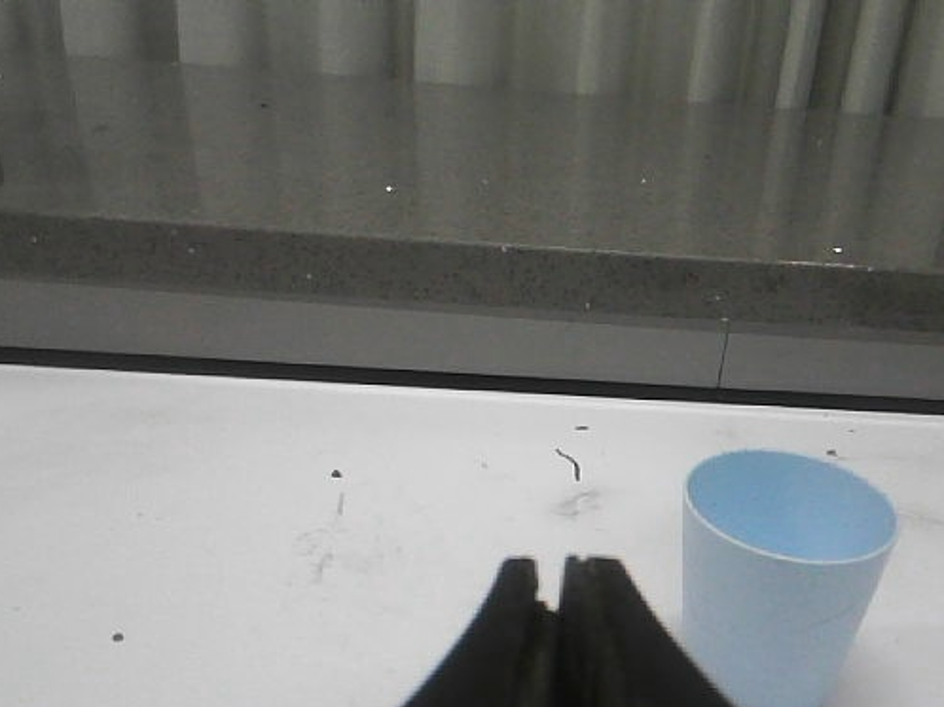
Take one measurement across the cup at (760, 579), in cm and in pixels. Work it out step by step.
Physical size ~ 6.5 cm
Endpoints: (682, 548), (862, 619)
Size in pixels = sqrt((862 - 682)**2 + (619 - 548)**2) = 193 px
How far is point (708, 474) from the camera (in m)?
0.353
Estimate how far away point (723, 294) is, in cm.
56.0
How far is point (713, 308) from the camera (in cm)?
56.4
